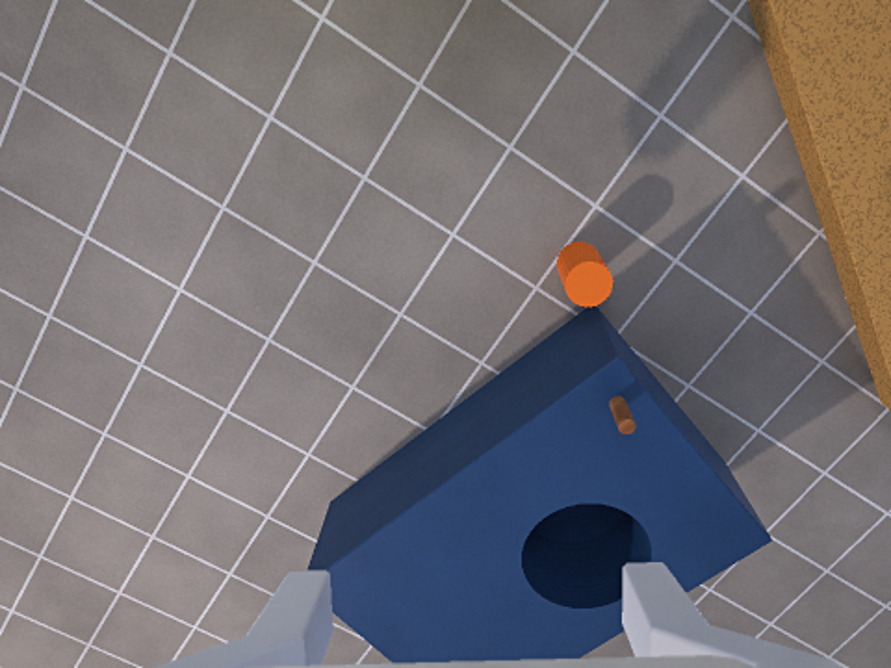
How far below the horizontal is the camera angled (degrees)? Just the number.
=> 68
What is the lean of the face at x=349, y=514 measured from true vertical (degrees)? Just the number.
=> 0
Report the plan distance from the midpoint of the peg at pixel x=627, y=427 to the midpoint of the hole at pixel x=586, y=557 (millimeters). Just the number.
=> 56
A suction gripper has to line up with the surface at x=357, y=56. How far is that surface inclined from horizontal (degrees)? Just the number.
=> 0
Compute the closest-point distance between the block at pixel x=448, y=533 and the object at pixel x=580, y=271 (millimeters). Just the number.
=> 8
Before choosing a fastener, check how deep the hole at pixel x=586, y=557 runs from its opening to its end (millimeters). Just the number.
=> 34
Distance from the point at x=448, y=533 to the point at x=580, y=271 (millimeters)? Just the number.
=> 92
